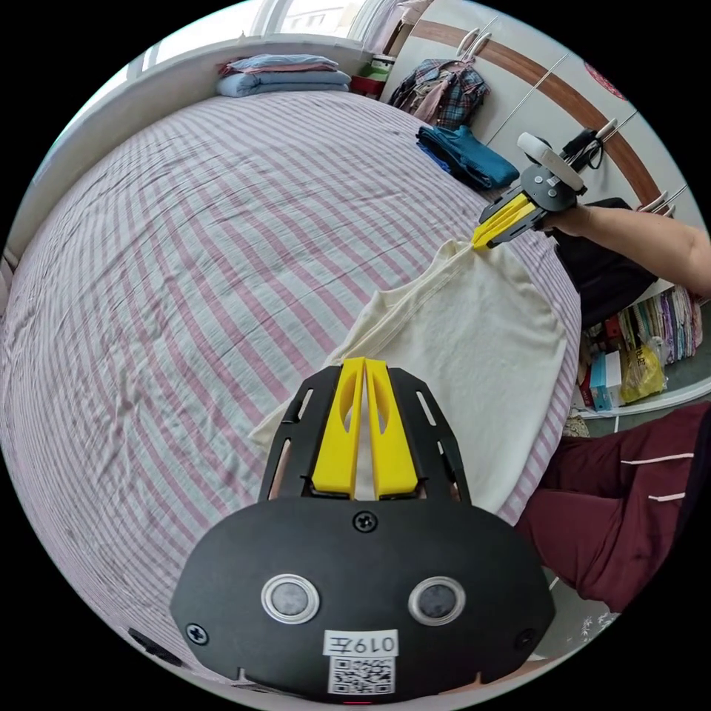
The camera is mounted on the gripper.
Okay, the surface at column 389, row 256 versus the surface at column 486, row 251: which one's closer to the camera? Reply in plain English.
Between the surface at column 389, row 256 and the surface at column 486, row 251, the one closer to the camera is the surface at column 389, row 256.
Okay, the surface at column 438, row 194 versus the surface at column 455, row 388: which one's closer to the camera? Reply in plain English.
Between the surface at column 438, row 194 and the surface at column 455, row 388, the one closer to the camera is the surface at column 455, row 388.
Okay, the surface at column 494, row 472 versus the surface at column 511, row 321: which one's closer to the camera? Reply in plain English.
Between the surface at column 494, row 472 and the surface at column 511, row 321, the one closer to the camera is the surface at column 494, row 472.
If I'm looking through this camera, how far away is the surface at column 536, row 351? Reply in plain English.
The distance between the camera and the surface at column 536, row 351 comes out to 305 millimetres.
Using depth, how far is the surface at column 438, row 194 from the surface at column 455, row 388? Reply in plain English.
Measured in 3D, the distance from the surface at column 438, row 194 to the surface at column 455, row 388 is 416 millimetres.
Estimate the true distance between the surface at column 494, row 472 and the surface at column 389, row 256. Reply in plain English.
The vector from the surface at column 494, row 472 to the surface at column 389, row 256 has a length of 342 millimetres.
